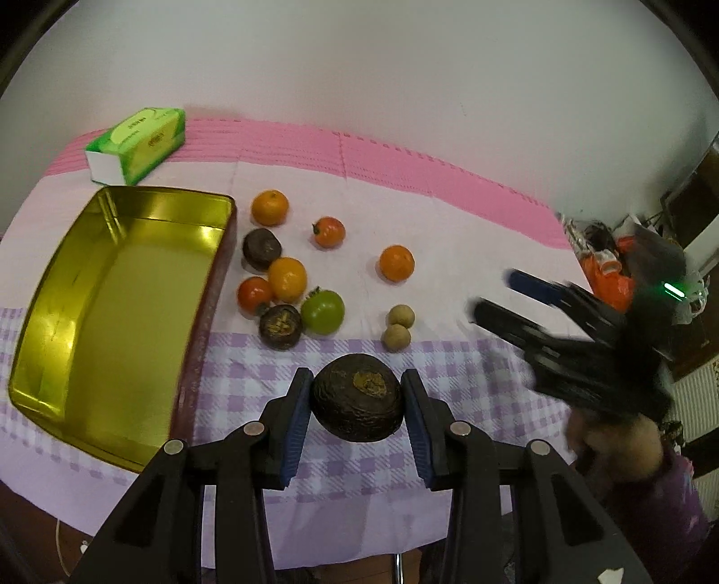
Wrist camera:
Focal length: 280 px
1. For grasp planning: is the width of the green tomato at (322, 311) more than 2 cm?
Yep
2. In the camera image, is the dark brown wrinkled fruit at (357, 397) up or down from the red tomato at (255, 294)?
Down
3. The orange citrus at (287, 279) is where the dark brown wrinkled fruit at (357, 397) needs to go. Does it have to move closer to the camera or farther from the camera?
Farther
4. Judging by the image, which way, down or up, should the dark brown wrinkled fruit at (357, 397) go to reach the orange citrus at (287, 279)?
Up
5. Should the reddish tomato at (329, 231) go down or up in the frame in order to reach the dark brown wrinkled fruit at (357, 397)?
Down
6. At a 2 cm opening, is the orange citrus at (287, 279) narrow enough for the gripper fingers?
Nope
